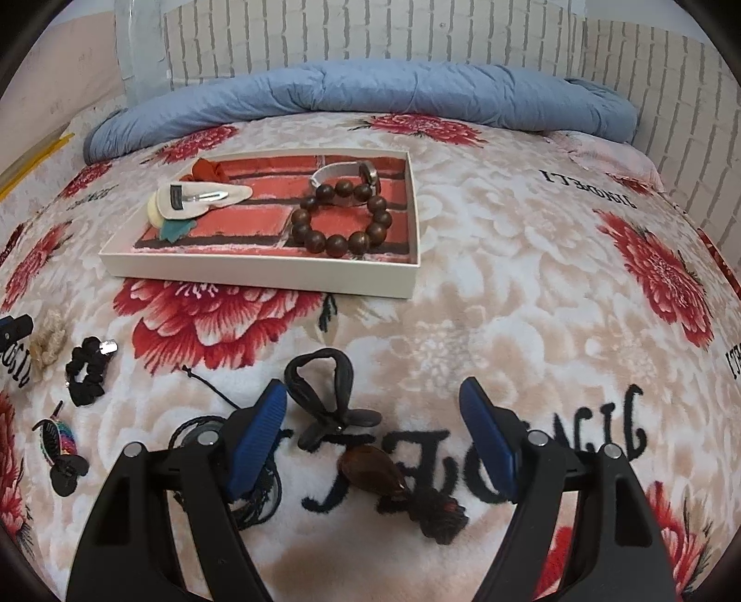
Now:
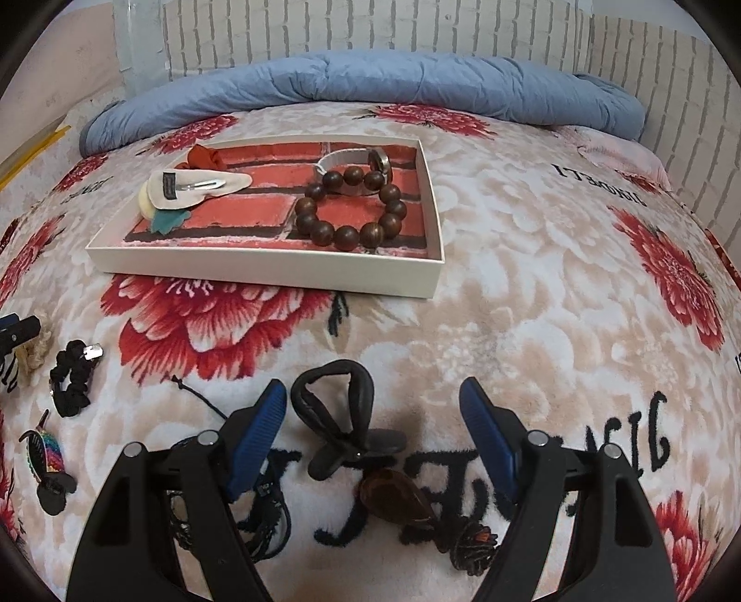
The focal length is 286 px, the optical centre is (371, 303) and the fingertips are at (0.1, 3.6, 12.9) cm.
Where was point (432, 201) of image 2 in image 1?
[414, 211]
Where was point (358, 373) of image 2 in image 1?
[339, 358]
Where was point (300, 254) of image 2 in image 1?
[295, 260]
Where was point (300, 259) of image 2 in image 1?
[295, 265]
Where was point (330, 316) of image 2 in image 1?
[321, 314]
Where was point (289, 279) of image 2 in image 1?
[285, 283]
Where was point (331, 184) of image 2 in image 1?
[324, 196]
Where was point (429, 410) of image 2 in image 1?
[405, 395]
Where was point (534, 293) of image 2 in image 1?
[508, 293]
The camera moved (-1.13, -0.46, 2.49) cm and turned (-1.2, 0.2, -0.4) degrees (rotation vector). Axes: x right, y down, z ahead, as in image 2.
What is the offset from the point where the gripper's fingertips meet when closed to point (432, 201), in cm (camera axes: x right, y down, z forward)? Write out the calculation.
In image 1: (414, 211)
Lens distortion: too large to triangulate
Estimated depth ~ 21.4 cm
Right of the camera ~ 4.8 cm
Down from the camera ~ -8.2 cm
Offset = (right, down, depth) - fingertips = (4.8, -8.2, 21.4) - (0.1, 3.6, 12.9) = (4.7, -11.8, 8.5) cm
Would closing now pinch that exact spot? no
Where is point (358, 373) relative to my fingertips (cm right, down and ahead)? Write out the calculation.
In image 1: (339, 358)
Lens distortion: small
Without the rotation = (339, 358) rotated by (1.2, -0.2, 0.4) degrees = (338, 352)
Shift in y = 352 - 373 = -21 px
Pixels from centre = 352 - 303 = 49 px
Depth = (focal length * move down - pixels from centre * move ahead) / shift = (286 * (-0.46) - 49 * 2.49) / (-21) = (-131.56 - 122.01) / (-21) = -253.57 / (-21) = 12.1 cm
Right of the camera = (x - centre x) * depth / focal length = (358 - 371) * 12.1 / 286 = -0.5 cm
Down from the camera = (y - centre y) * depth / focal length = (373 - 303) * 12.1 / 286 = 3.0 cm
Offset = (right, down, depth) - fingertips = (-0.5, 3.0, 12.1) - (0.1, 3.6, 12.9) = (-0.6, -0.6, -0.8) cm
Would closing now pinch that exact spot? yes
